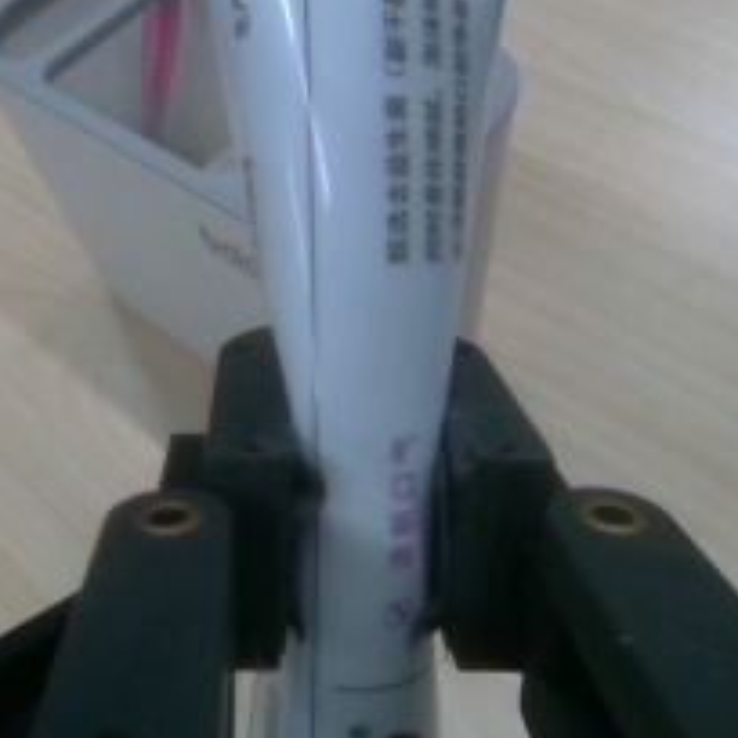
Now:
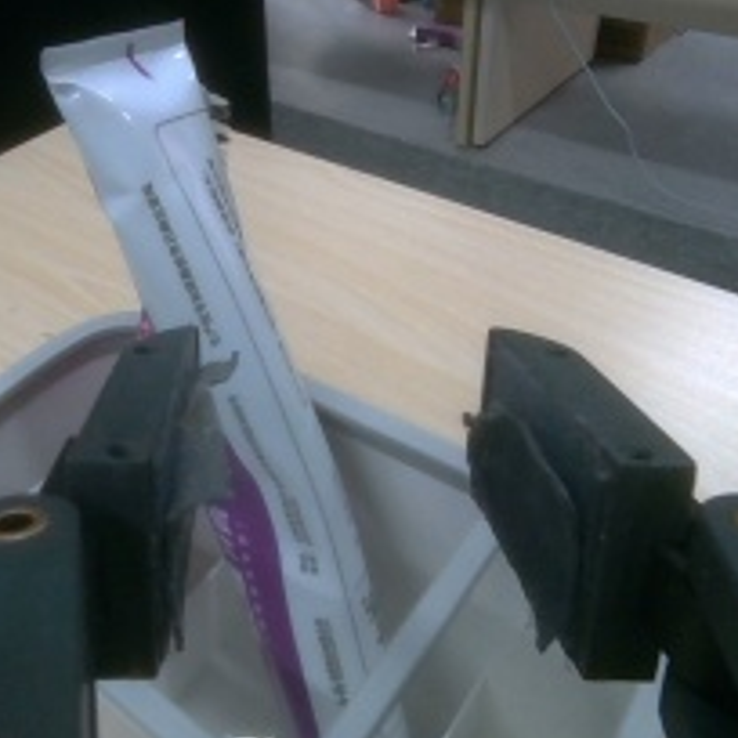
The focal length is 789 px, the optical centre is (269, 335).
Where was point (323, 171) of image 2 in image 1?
out of view
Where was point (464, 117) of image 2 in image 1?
out of view
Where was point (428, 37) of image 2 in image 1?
out of view
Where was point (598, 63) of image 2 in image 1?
out of view
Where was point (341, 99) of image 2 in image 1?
out of view
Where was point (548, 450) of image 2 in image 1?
on the gripper
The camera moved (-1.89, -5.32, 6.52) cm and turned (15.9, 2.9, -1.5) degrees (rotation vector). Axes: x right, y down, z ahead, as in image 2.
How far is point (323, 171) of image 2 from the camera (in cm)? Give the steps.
Same point in image 1: out of view, so can't triangulate
Depth ≈ 47.7 cm
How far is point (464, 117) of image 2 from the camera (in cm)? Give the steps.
Same point in image 1: out of view, so can't triangulate
Depth ≈ 175.4 cm
